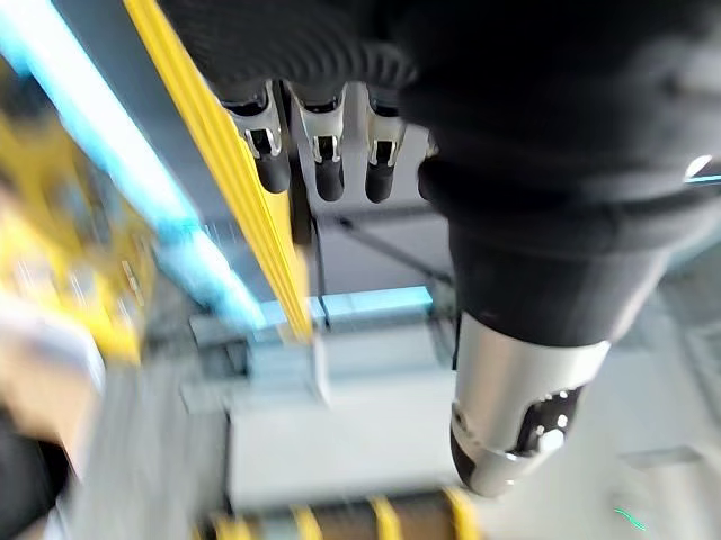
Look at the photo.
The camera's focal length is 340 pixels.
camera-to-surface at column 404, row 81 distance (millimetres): 64
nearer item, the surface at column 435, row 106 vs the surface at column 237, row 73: surface at column 435, row 106
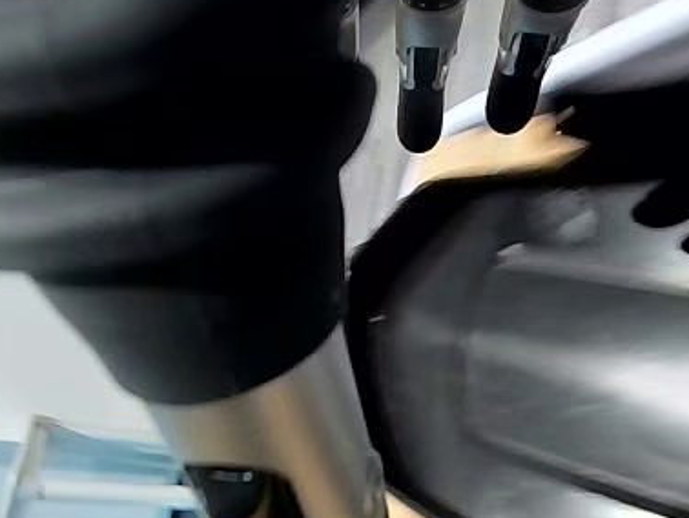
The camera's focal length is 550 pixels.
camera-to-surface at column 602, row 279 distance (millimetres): 200
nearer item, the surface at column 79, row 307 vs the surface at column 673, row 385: surface at column 79, row 307
